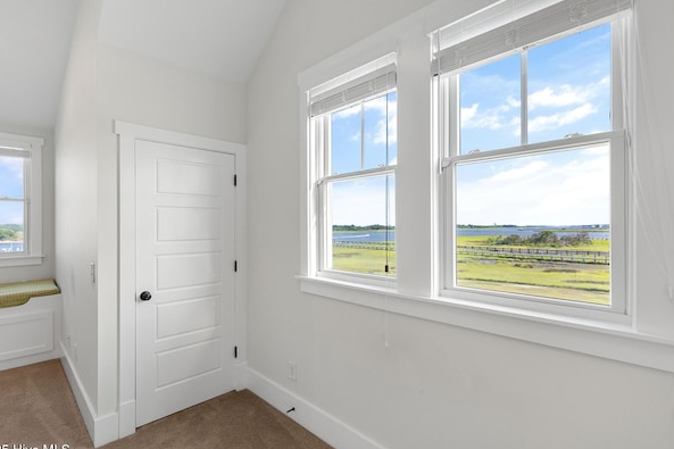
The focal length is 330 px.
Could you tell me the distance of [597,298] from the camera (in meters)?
1.24

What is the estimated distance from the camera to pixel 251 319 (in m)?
2.78

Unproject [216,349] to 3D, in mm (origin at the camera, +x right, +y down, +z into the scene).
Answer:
(-994, 1031, 2667)

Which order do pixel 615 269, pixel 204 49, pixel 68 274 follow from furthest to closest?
pixel 68 274 → pixel 204 49 → pixel 615 269

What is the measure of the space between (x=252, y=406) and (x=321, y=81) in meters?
2.43

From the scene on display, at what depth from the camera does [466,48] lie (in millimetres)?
1515

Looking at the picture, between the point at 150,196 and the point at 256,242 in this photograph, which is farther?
the point at 256,242

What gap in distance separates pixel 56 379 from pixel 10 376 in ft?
1.52

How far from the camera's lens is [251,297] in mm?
2788

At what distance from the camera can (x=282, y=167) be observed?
2.47 meters

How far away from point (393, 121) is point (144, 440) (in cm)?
255

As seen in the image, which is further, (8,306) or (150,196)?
(8,306)

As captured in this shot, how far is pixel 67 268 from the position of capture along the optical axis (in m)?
3.06

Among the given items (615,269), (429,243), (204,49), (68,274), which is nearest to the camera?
(615,269)

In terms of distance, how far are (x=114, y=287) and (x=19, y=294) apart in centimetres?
200

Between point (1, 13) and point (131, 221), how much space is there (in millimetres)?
2091

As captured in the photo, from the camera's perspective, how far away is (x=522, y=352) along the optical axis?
1.32 m

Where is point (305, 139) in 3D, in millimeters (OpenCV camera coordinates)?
(-222, -588, 2274)

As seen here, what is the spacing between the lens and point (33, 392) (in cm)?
271

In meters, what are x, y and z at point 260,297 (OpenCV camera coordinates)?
(-0.63, 0.60, 2.68)

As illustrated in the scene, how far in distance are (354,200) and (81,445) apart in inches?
91.9

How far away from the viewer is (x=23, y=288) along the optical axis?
342cm
